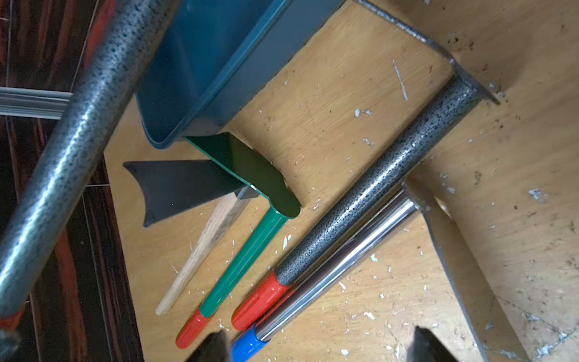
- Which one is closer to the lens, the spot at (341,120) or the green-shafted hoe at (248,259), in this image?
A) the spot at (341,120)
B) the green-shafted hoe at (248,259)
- A
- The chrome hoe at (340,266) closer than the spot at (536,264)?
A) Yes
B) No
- B
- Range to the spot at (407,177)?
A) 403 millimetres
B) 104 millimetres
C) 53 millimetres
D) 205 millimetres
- D
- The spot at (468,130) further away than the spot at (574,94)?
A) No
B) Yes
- B
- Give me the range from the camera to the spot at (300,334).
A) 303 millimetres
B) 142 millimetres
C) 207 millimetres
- A
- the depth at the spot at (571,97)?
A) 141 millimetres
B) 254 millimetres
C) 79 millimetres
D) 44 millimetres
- A
